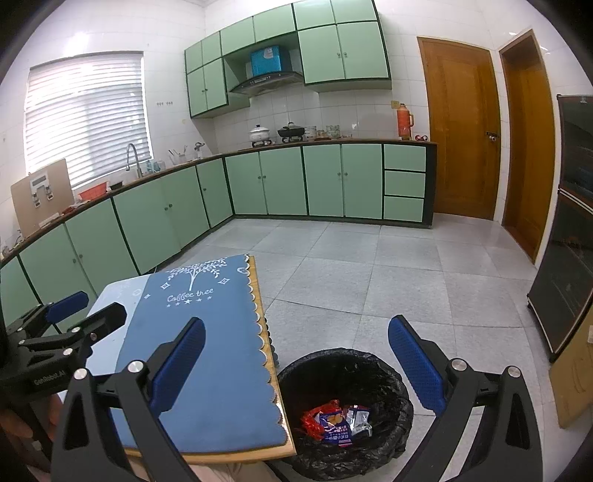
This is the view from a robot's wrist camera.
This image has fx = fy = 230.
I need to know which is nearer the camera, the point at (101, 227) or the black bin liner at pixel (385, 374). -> black bin liner at pixel (385, 374)
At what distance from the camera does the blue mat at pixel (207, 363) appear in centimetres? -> 34.2
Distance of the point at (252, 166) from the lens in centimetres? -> 221.0
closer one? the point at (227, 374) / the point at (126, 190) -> point at (227, 374)
